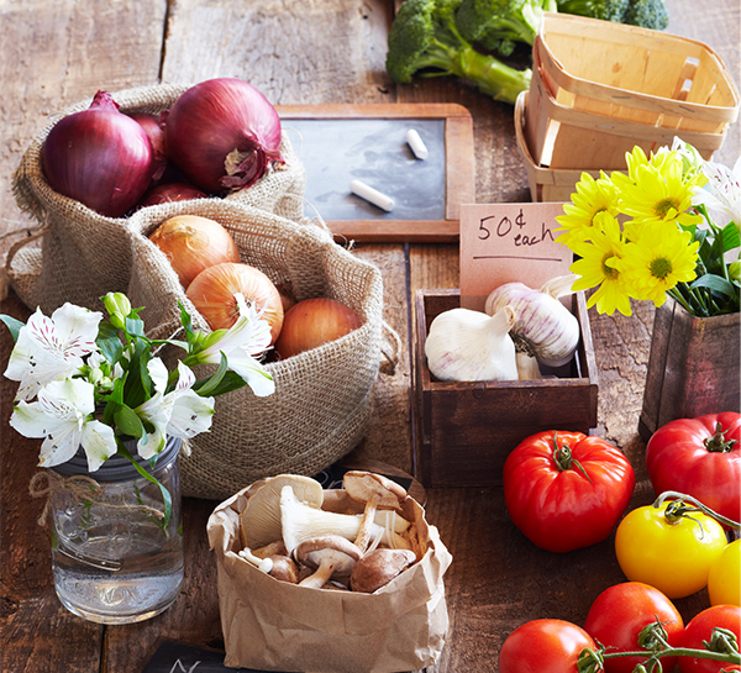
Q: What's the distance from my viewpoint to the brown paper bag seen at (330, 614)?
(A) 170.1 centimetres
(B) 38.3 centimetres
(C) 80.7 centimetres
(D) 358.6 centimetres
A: (C) 80.7 centimetres
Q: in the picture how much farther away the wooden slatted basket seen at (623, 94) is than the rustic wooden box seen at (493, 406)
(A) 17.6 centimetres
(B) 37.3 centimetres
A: (A) 17.6 centimetres
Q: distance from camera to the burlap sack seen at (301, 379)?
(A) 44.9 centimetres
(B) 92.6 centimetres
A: (B) 92.6 centimetres
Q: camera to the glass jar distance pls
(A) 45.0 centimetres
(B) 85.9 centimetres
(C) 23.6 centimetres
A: (B) 85.9 centimetres
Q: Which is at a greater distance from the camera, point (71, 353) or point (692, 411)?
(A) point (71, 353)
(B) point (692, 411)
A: (B) point (692, 411)
